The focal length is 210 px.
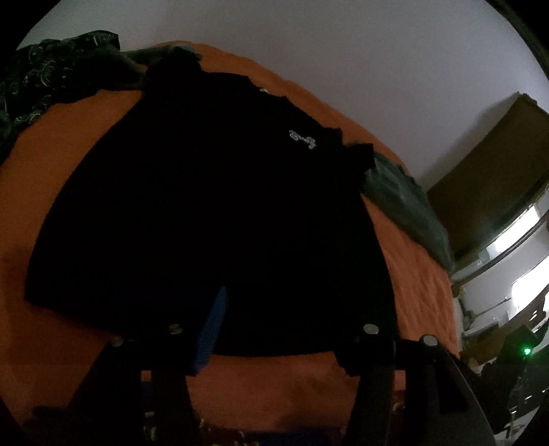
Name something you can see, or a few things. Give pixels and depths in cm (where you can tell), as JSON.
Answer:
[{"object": "pale wall", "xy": [342, 50]}, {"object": "orange bed cover", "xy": [422, 274], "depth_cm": 46.8}, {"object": "black shirt", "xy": [206, 206]}]

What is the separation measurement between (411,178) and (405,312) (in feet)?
2.119

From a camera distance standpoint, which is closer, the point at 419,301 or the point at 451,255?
the point at 419,301

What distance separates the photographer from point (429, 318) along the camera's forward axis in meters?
0.385

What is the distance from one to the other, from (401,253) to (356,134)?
0.578m

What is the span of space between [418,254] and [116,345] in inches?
26.65

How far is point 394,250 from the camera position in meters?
0.450

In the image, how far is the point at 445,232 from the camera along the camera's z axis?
2.166ft

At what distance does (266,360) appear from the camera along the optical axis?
0.683ft

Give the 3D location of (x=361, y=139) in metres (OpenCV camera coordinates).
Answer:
(0.390, -0.396, 0.789)

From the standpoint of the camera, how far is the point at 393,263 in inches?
16.32

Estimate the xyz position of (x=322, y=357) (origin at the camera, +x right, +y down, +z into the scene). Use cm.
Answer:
(6.7, 16.3, 23.6)

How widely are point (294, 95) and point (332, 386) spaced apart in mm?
897

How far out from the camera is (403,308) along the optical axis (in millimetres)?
351

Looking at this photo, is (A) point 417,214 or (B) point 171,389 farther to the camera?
(A) point 417,214

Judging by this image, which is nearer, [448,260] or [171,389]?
[171,389]

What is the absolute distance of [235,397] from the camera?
6.47 inches

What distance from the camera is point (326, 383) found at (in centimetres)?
21.6
